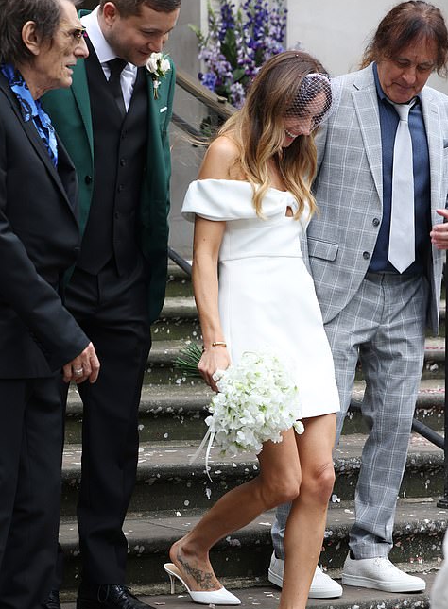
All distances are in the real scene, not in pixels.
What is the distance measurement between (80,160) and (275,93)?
651 mm

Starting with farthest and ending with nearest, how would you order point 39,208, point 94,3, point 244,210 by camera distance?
point 94,3 → point 244,210 → point 39,208

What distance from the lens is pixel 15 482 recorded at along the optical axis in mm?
6159

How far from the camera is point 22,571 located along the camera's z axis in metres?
6.31

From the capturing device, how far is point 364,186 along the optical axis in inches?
326

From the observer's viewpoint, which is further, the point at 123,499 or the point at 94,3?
the point at 94,3

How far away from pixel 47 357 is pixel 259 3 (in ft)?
34.5

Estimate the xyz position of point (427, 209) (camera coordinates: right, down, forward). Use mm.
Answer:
(688, -322, 8456)

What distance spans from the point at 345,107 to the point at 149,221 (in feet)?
3.94

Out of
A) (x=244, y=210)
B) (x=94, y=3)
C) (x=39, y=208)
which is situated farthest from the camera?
(x=94, y=3)

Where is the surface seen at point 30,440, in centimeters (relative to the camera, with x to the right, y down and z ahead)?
(-49, 35, 633)

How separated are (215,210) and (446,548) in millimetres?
4629

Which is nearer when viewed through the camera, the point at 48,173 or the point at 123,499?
the point at 48,173

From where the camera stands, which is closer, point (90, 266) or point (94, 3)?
point (90, 266)

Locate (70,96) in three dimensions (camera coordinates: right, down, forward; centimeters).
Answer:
(-43, -59, 707)

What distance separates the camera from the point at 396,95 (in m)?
8.31

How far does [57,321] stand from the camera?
6.07 metres

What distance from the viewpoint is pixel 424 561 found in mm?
9258

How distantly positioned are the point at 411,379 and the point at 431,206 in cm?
65

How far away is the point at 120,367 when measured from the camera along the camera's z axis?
743 centimetres

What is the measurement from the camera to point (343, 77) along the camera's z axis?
27.8 ft

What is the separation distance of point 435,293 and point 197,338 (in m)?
3.42

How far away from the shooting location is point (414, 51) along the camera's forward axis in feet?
26.4
